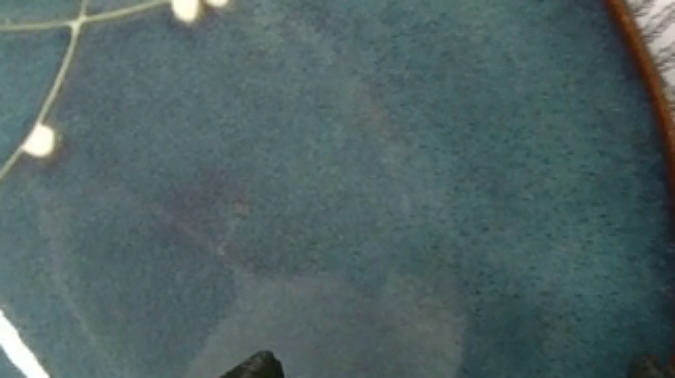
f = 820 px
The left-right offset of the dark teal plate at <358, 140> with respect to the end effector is 0.02 m left.
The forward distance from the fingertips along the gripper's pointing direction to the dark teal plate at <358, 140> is 0.05 m.
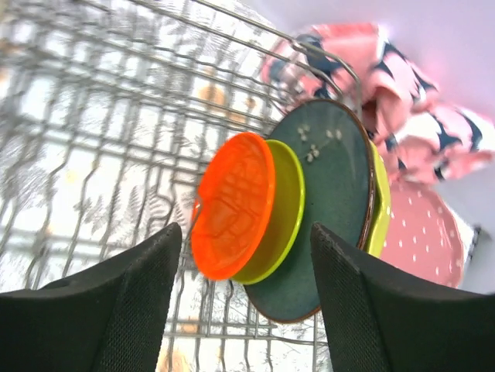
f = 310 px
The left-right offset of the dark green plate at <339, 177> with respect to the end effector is 0.08 m right.
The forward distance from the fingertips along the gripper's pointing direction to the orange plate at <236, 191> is 0.13 m.
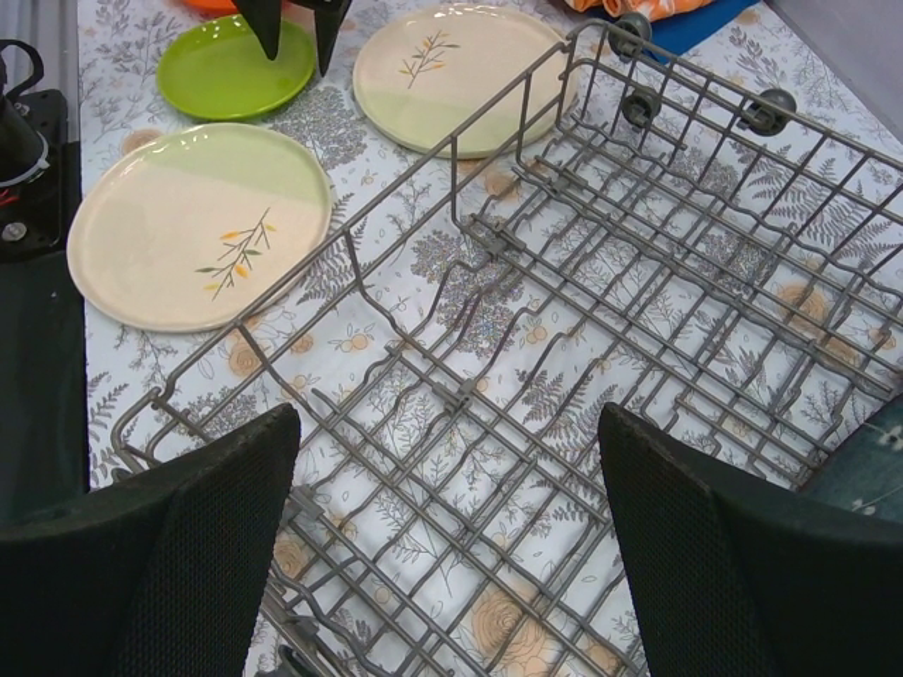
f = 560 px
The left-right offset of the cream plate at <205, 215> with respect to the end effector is 0.20 m left.
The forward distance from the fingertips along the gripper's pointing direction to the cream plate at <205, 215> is 0.29 m.
